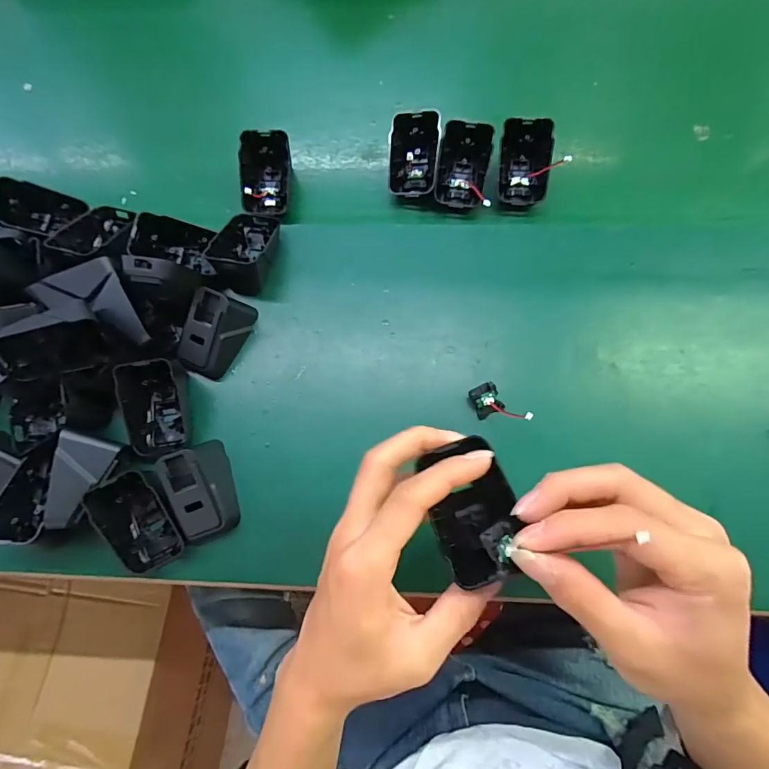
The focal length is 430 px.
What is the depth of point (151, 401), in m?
0.301
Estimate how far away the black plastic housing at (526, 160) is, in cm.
37.5
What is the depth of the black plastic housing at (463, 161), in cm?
37.6
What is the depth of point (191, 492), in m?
0.287
